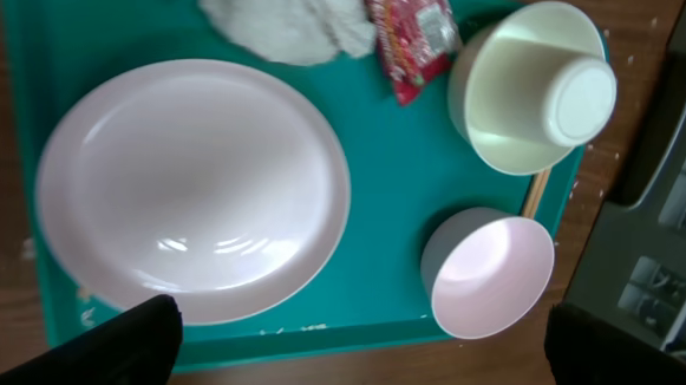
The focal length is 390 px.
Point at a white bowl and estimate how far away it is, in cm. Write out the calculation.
Pixel: (488, 258)
Opposite edges: (487, 208), (487, 335)
Apparent size = 335 − 208 = 127 px
Physical size ≈ 11.6 cm
Depth = focal length × physical size / apparent size = 390 × 11.6 / 127 = 35.6 cm
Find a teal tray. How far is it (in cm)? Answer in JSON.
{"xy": [99, 20], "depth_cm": 21.3}
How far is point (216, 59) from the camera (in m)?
0.24
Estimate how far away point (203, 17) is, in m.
0.23
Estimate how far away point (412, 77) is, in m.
0.27
